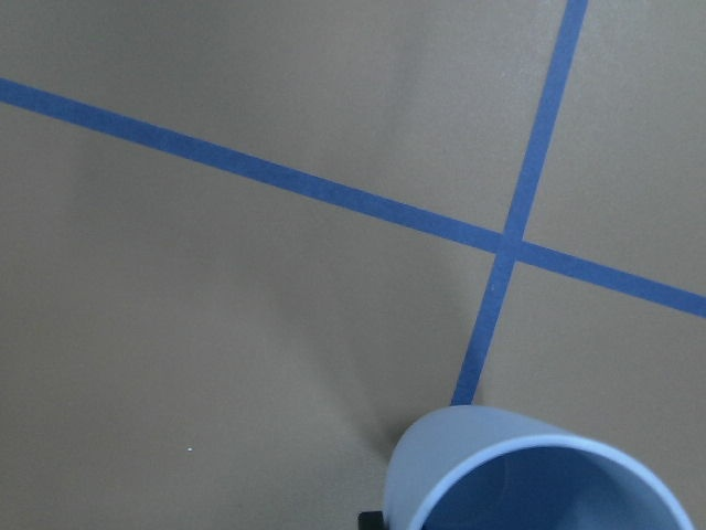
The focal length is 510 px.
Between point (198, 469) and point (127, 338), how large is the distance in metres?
0.068

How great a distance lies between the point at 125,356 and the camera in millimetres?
228

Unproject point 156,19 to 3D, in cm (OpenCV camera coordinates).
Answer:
(-8.6, -10.8, 22.3)

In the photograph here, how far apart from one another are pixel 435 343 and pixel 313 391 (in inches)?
2.37

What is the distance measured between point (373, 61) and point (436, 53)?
0.029m

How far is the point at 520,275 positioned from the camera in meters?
0.240

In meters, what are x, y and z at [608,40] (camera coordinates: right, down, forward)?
(0.119, -0.106, 0.238)

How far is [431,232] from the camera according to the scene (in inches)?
9.31

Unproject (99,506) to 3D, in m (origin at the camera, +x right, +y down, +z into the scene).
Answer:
(-0.114, 0.107, 0.231)

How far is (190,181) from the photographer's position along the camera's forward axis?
0.227 m

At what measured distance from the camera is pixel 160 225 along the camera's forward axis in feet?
0.745

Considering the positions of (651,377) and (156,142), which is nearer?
(156,142)

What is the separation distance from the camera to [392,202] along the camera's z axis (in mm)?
234

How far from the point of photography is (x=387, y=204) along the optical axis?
234 mm

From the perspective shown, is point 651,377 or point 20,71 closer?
point 20,71

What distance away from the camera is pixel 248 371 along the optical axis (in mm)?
233

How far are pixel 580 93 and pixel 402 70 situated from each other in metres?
0.084

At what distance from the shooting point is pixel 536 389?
244mm

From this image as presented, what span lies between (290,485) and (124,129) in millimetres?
176

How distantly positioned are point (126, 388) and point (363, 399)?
4.20 inches
